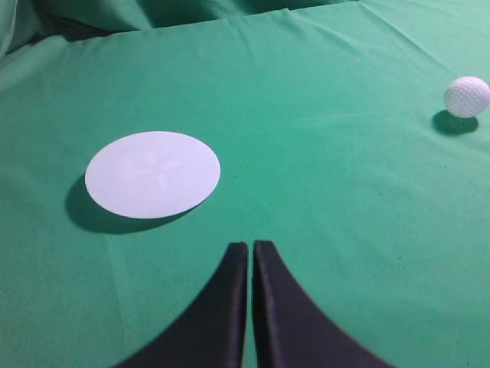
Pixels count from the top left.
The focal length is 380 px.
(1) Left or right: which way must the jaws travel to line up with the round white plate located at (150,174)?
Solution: left
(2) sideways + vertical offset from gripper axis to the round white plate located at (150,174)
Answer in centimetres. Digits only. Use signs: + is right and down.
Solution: [-8.9, 5.1]
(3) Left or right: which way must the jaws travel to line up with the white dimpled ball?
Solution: right
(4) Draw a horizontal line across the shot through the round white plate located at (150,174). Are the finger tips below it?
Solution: yes
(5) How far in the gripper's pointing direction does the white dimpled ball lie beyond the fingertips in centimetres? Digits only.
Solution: 26.1
